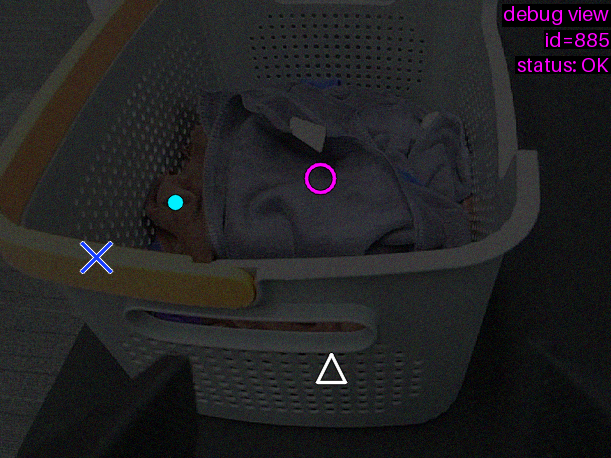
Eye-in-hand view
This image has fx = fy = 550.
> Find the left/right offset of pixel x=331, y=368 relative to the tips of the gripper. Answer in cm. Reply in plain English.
0.8 centimetres to the left.
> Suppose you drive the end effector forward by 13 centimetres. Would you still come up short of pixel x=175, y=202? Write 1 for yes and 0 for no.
1
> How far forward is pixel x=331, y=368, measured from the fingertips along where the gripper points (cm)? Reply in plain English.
It's 15.2 centimetres.
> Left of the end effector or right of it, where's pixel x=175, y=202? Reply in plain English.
I'm going with left.
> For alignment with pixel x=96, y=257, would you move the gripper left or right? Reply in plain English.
Left.
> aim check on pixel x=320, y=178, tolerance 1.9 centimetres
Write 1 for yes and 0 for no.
0
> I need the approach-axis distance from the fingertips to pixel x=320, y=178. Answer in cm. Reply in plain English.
32.6 centimetres ahead.
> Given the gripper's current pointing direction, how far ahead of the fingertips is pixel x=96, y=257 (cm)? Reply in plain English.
11.0 centimetres from the fingertips.
